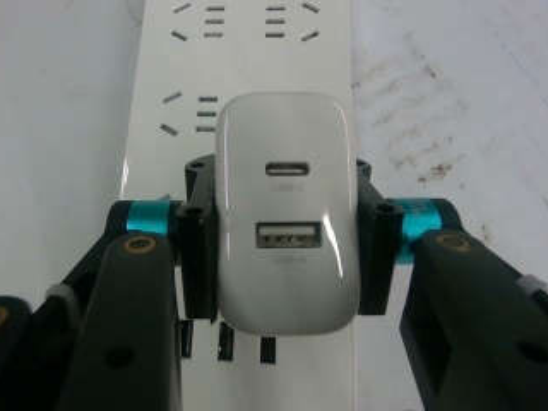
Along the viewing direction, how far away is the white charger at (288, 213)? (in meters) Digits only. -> 0.090
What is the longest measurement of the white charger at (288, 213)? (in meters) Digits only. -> 0.061
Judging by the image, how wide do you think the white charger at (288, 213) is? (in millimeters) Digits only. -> 33
